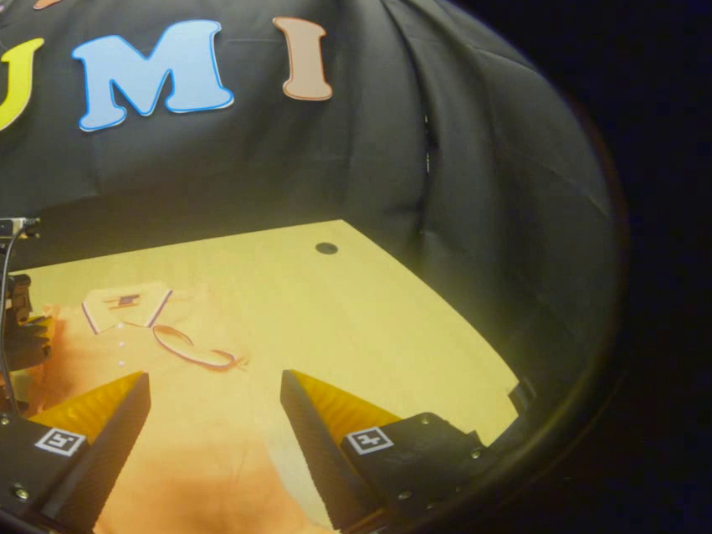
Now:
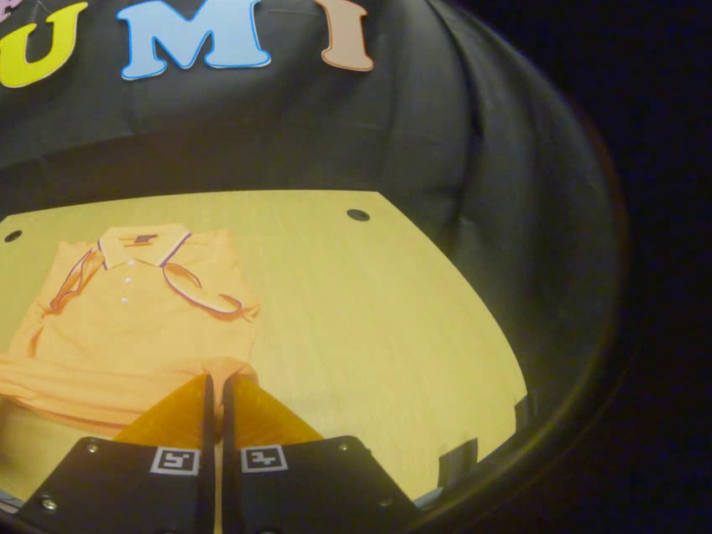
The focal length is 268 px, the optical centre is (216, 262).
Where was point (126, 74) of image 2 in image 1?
[85, 124]
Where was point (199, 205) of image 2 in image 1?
[173, 257]
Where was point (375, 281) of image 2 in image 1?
[353, 313]
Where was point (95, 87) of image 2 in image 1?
[54, 140]
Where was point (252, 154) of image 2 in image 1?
[217, 200]
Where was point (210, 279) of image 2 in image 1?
[199, 335]
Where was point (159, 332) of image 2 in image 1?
[162, 393]
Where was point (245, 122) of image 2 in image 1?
[208, 169]
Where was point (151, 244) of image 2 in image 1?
[135, 305]
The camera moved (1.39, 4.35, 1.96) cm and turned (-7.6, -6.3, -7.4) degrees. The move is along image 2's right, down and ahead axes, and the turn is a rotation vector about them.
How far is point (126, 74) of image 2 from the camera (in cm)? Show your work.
Same point in image 1: (85, 124)
Lens distortion: too large to triangulate
Depth by eye ≈ 44.3 cm
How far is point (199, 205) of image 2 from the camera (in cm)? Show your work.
Same point in image 1: (173, 257)
Lens distortion: too large to triangulate
Depth by eye ≈ 60.5 cm
